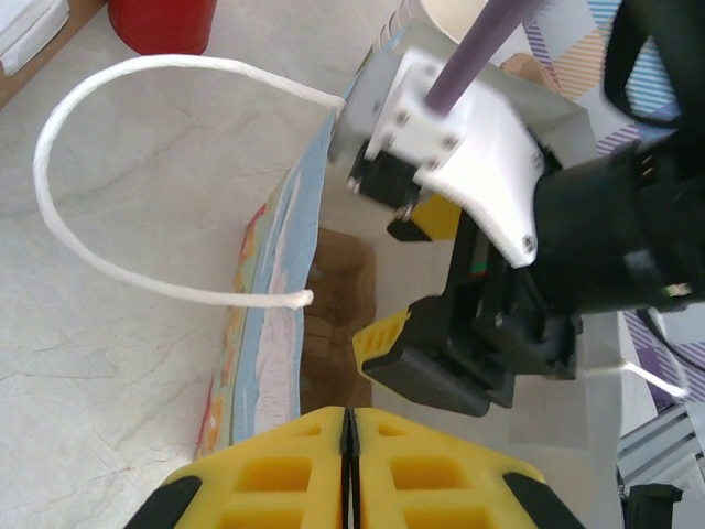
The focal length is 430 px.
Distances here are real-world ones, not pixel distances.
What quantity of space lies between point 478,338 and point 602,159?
7.6cm

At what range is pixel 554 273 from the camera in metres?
0.150

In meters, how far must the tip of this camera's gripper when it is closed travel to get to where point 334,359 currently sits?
0.260

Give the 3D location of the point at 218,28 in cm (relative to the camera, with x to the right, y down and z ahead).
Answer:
(-13.5, -25.1, 45.2)

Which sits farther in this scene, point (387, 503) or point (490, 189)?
point (490, 189)

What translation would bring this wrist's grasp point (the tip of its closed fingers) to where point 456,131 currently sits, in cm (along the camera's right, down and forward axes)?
(3.2, -7.5, 3.4)

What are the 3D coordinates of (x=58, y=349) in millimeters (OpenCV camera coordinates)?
(-210, 61, 313)

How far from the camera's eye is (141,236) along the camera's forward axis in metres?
0.362

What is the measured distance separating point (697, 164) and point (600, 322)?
0.265 feet

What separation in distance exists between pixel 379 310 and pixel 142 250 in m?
0.204

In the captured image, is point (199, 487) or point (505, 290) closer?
point (199, 487)

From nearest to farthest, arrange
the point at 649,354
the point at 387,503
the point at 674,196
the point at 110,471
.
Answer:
1. the point at 387,503
2. the point at 674,196
3. the point at 110,471
4. the point at 649,354

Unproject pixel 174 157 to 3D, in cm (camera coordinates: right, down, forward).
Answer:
(-15.7, -9.9, 39.3)

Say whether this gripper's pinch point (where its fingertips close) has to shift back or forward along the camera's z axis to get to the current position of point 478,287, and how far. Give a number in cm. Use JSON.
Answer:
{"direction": "forward", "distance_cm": 6.0}

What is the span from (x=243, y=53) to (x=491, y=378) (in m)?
0.432

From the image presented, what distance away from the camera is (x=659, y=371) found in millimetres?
686

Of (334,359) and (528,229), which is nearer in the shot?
(528,229)

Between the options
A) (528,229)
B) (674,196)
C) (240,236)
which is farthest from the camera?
(240,236)

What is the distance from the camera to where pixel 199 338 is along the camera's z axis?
36.1 cm

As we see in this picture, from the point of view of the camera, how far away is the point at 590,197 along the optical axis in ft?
0.461

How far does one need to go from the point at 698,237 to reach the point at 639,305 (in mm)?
31

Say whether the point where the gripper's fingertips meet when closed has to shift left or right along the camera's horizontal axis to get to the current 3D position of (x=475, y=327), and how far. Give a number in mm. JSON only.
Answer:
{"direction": "right", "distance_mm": 43}

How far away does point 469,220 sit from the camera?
0.554 ft

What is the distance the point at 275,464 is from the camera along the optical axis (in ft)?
0.227

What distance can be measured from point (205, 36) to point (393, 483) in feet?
1.510

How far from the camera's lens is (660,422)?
24.54 inches

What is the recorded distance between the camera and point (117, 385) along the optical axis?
0.325 metres
